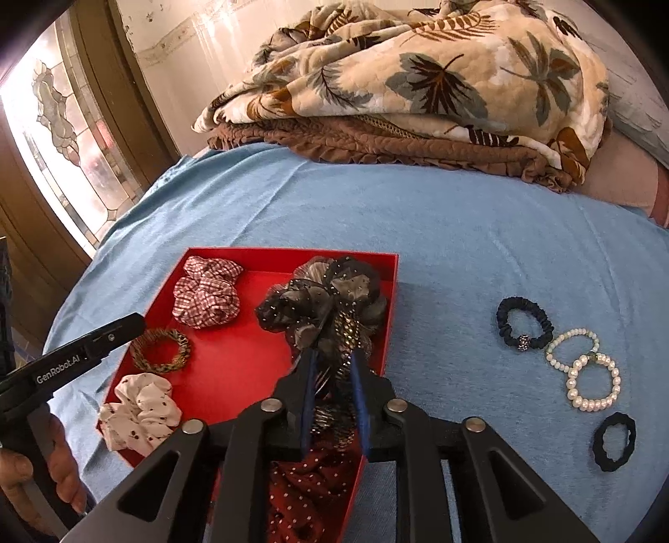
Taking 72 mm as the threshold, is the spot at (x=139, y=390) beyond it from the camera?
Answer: yep
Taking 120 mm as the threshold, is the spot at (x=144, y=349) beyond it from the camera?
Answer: yep
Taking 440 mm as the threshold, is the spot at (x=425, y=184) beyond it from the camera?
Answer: nope
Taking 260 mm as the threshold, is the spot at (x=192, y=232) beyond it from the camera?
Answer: yep
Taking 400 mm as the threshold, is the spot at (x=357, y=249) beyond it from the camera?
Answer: nope
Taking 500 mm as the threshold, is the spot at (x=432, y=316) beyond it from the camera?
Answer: nope
